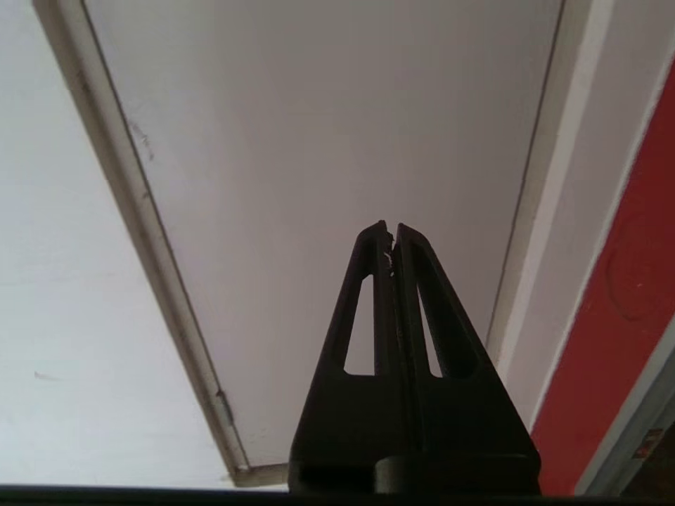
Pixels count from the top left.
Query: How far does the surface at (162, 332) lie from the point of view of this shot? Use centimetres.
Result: Roughly 71.3 cm
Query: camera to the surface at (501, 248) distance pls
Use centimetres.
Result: Roughly 64.9 cm
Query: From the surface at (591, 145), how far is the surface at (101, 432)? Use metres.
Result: Roughly 0.921 m
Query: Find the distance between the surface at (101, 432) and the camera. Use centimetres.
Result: Roughly 84.4 cm
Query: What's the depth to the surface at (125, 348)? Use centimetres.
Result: Roughly 73.0 cm
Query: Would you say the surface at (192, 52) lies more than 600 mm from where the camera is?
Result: No
